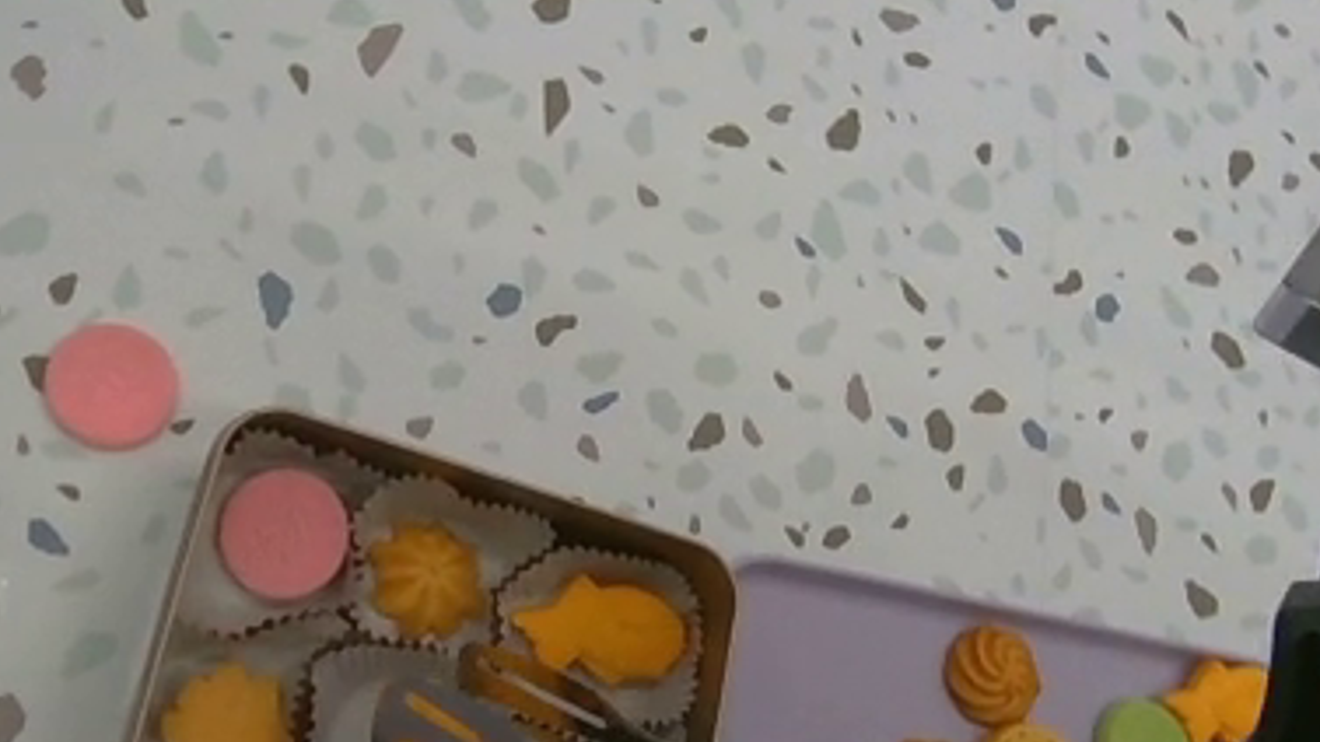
Scanning upward from the bottom edge of the image, which of the orange flower cookie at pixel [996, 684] or the pink disc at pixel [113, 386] do you hit last?
[A] the orange flower cookie
[B] the pink disc
B
Cutting away the image from the top down, is the pink disc gone before the orange flower cookie?
[A] yes
[B] no
A
To crop this photo so the pink disc stays in but the orange flower cookie is cut off, which side should I trim from, left or right?
[A] right
[B] left
A
If a laser dot intended for the pink disc fell on the orange flower cookie, would the dot be off to the right or left of where it should be?
[A] right
[B] left
A
